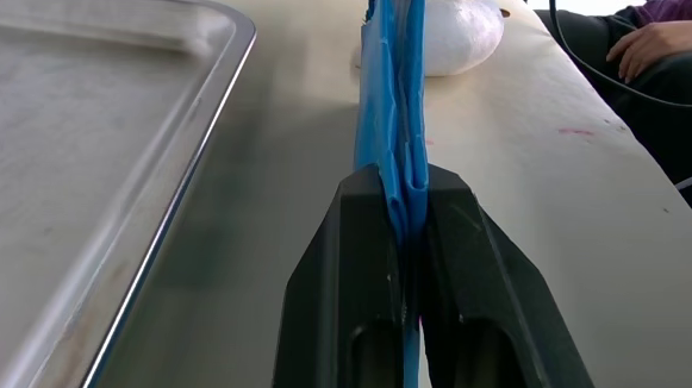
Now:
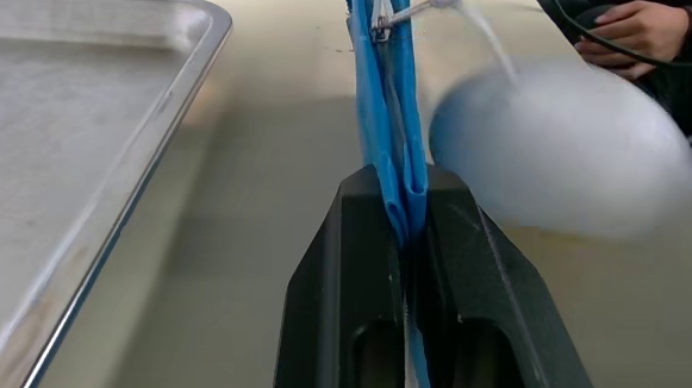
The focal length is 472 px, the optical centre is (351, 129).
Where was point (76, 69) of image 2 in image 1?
[91, 67]
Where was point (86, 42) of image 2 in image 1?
[100, 38]
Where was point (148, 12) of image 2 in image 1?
[167, 13]
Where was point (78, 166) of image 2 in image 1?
[97, 170]
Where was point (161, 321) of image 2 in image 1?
[194, 347]
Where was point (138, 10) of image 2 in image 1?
[157, 10]
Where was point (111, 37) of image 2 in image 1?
[126, 35]
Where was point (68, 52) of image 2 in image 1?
[82, 48]
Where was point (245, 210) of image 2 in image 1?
[277, 229]
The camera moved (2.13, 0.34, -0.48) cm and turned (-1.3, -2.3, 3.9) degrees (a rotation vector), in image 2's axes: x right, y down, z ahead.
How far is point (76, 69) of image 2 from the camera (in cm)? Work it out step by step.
Same point in image 1: (91, 67)
Lens distortion: small
With the camera's turn undone = (91, 67) rotated by (1.3, 2.3, -3.9) degrees = (111, 74)
Shift in x = 111 - 76 = 35 px
Pixels from centre = 111 - 351 = -240 px
Depth = (focal length × move right - pixels from centre × move ahead) / shift = (472 × 2.13 - (-240) × (-0.48)) / 35 = (1005.36 - 115.2) / 35 = 890.16 / 35 = 25.4 cm
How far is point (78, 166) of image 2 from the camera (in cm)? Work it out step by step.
Same point in image 1: (97, 170)
Lens distortion: small
With the camera's turn undone = (97, 170) rotated by (1.3, 2.3, -3.9) degrees = (124, 175)
Shift in x = 124 - 78 = 46 px
Pixels from centre = 124 - 351 = -227 px
Depth = (focal length × move right - pixels from centre × move ahead) / shift = (472 × 2.13 - (-227) × (-0.48)) / 46 = (1005.36 - 108.96) / 46 = 896.4 / 46 = 19.5 cm
